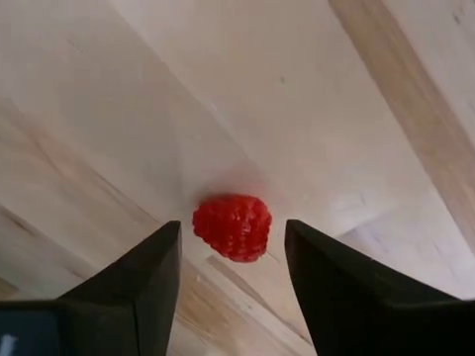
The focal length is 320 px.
width across the red raspberry ... 2.7 cm.
